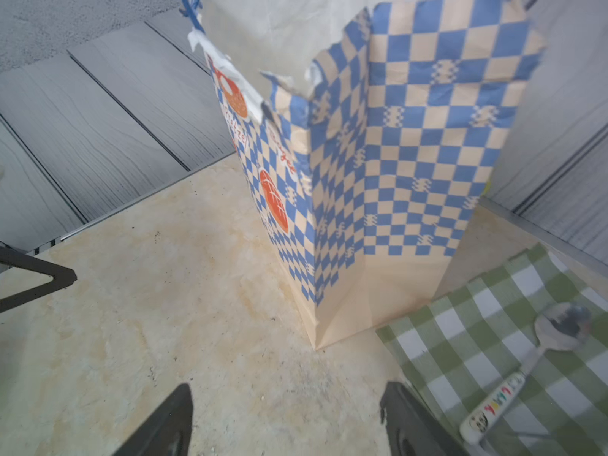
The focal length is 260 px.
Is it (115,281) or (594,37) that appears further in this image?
(115,281)

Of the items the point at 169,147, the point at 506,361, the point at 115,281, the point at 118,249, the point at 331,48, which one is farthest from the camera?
the point at 169,147

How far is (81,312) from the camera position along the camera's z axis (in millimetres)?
345

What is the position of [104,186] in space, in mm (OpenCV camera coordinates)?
(-394, -75, 486)

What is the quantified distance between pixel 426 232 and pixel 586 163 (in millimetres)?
231

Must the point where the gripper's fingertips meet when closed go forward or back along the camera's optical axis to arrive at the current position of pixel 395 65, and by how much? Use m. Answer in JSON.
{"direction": "forward", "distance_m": 0.041}

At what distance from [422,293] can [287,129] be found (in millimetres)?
243

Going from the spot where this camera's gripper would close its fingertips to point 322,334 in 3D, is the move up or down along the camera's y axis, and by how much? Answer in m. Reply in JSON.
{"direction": "down", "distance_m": 0.052}

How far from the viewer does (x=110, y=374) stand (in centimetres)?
28.9

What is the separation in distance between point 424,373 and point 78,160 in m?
0.614

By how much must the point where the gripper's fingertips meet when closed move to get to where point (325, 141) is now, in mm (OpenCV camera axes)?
(14, -93, 29)

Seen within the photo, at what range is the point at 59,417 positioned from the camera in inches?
10.47

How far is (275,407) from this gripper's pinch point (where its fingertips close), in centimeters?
20.2

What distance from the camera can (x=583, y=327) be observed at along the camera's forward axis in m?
0.251

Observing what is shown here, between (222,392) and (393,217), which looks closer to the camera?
(393,217)

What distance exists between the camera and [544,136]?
31.6 centimetres

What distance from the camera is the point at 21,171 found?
41.1cm

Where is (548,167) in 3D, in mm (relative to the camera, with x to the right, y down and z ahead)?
(286, -65, 321)

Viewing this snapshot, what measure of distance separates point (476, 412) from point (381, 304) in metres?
0.115

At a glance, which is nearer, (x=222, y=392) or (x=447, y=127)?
(x=447, y=127)

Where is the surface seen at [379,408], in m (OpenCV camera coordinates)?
(0.074, 0.166, 0.246)

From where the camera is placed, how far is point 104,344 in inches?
12.33

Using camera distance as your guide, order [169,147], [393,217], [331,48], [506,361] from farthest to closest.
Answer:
1. [169,147]
2. [506,361]
3. [393,217]
4. [331,48]

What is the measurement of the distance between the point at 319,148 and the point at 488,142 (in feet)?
0.332

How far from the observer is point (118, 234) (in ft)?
1.408

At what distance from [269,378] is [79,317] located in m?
0.293

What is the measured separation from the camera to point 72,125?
0.420m
